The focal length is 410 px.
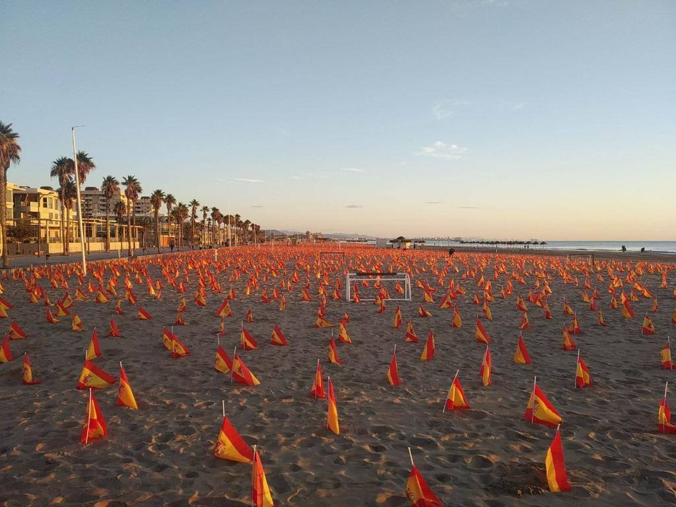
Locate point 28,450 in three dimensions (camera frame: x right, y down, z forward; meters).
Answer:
(-3.23, 2.06, 4.32)

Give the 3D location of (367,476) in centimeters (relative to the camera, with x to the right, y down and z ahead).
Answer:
(28, 210, 390)

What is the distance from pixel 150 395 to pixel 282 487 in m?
3.16

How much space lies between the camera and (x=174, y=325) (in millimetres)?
10734

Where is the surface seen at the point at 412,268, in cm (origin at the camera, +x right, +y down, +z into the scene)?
(539, 107, 2972)

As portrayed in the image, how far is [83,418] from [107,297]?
429 inches

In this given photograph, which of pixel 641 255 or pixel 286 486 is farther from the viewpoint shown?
pixel 641 255

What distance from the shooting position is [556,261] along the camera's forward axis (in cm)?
3794

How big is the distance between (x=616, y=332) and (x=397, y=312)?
5332 mm

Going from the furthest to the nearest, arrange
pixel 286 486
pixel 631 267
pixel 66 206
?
1. pixel 66 206
2. pixel 631 267
3. pixel 286 486

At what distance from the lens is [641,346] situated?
8.84 metres

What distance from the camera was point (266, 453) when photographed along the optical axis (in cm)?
432

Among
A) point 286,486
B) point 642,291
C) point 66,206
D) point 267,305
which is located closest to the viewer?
point 286,486

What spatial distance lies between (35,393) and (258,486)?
4.64 m

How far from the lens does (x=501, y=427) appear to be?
16.2 ft

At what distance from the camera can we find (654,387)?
6301mm

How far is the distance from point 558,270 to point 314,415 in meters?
26.4

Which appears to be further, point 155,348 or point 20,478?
point 155,348

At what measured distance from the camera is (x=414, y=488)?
321cm

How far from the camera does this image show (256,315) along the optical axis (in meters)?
12.2

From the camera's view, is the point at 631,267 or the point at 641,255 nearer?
the point at 631,267

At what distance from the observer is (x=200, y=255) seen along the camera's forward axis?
47781 mm

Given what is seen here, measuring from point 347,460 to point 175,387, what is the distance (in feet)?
10.8
